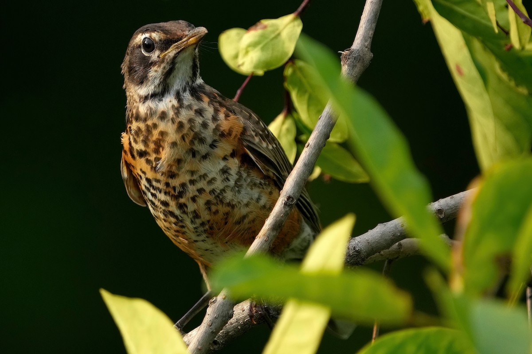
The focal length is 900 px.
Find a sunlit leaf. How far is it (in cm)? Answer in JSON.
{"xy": [381, 151], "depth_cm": 45.2}
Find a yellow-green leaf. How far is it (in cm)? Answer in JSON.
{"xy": [316, 288], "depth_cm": 45.0}
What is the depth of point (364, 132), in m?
0.45
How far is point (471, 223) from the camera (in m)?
0.45
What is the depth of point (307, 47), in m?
0.45
